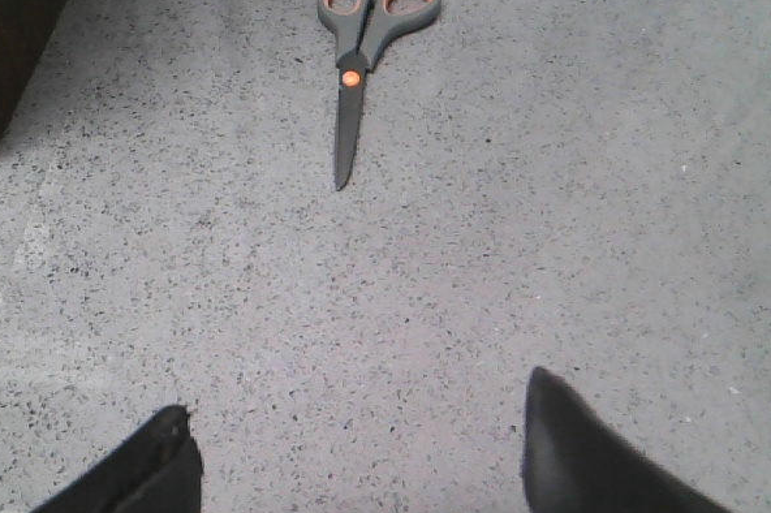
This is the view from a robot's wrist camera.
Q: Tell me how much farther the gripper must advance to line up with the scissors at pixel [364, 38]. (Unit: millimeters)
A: 329 mm
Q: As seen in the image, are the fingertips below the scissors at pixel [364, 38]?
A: Yes
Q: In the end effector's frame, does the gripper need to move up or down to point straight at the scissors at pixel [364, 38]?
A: Up
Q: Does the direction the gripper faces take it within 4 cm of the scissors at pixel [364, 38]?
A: No
